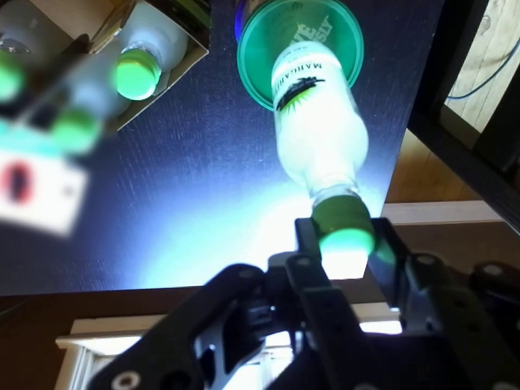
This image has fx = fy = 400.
Prompt: Express the location of the bottle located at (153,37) relative to the camera as a 3D vector in m, with the axes being x forward, y left, z up.
Response: 0.262, 0.079, 0.106

